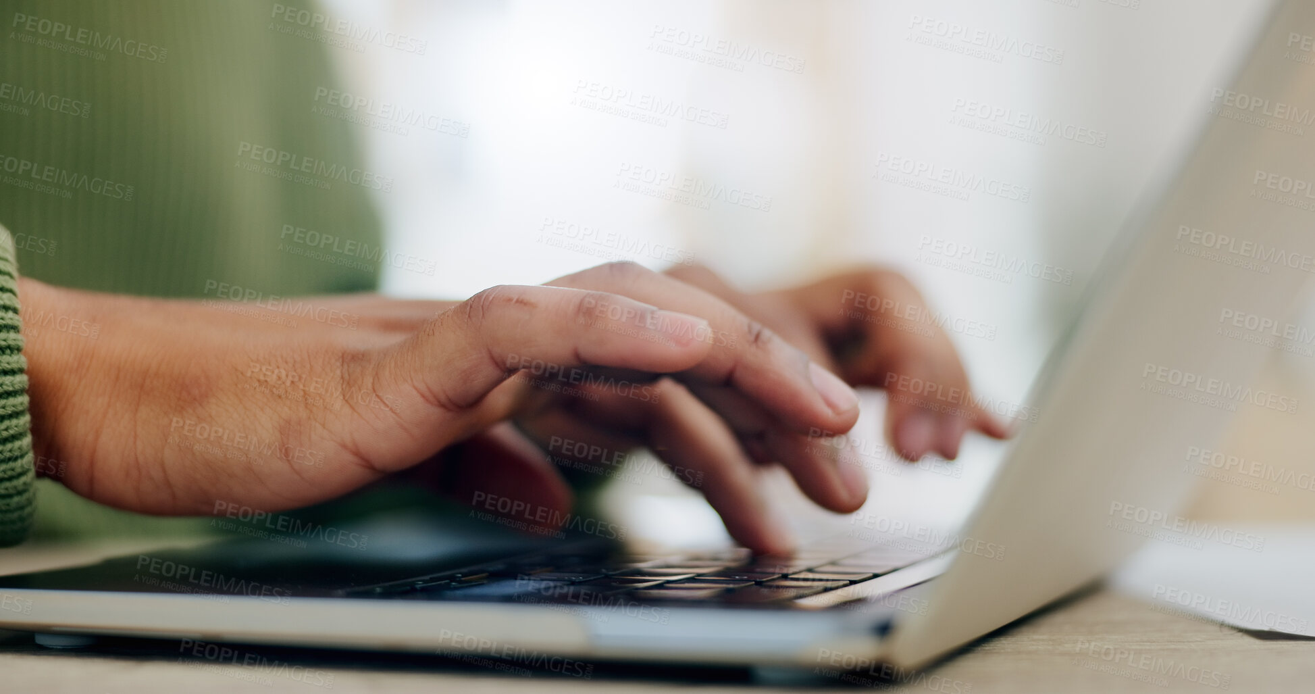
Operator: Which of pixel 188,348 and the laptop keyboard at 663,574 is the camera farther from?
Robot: Pixel 188,348, by depth.
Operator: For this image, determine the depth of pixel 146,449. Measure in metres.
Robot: Pixel 146,449 sits about 0.268 m away.
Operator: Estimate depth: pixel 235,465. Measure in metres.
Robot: Close to 0.266 m.
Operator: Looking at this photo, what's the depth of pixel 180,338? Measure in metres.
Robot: About 0.279 m from the camera.
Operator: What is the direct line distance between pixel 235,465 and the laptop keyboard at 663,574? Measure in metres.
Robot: Around 0.147 m, point to point.
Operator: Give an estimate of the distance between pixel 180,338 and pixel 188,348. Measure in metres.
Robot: It comes to 0.005 m.
